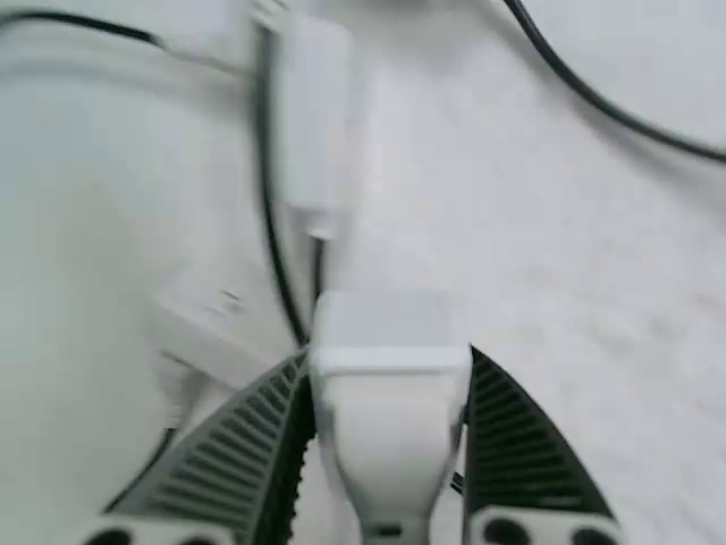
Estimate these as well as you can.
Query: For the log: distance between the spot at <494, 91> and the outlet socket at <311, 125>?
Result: 5.8 centimeters
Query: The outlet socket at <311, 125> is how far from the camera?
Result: 14.4 centimeters
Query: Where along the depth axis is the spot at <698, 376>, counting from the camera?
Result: 16.6 centimeters
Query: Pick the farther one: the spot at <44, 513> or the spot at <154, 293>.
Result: the spot at <44, 513>
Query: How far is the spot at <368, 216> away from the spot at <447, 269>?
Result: 3.2 centimeters
